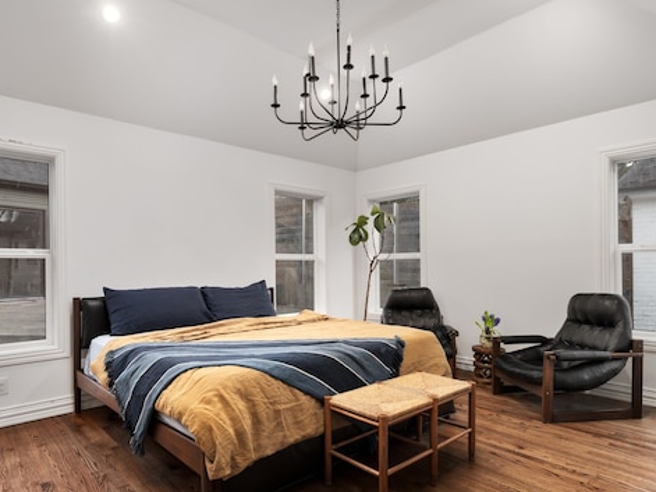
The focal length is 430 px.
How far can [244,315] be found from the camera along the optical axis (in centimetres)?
401

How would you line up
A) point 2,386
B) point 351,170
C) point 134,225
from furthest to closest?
1. point 351,170
2. point 134,225
3. point 2,386

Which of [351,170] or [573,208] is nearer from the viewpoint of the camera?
[573,208]

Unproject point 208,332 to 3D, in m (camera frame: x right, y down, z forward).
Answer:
(-0.90, 0.65, 3.17)

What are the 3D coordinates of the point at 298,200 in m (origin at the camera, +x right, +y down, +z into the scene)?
(-0.38, -0.58, 5.53)

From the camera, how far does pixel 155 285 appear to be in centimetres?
394

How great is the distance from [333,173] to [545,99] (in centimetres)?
251

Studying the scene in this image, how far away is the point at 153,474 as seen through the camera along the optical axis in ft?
7.74

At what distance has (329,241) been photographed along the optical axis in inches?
221

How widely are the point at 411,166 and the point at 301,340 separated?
3.17 m

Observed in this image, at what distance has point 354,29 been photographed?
11.8ft

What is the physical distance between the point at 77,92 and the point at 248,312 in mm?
2320

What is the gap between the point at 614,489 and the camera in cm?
228

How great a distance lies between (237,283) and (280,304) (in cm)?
80

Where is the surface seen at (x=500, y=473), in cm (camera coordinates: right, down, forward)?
(97, 129, 245)

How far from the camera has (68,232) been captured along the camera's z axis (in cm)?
343

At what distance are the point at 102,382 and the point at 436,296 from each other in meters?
3.61

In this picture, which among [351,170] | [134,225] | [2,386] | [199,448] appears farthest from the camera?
[351,170]

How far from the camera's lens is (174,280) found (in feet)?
13.4

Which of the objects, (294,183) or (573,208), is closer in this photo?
(573,208)

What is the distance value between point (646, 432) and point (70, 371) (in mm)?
4344

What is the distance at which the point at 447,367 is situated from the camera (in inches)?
130

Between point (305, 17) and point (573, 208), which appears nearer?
point (305, 17)
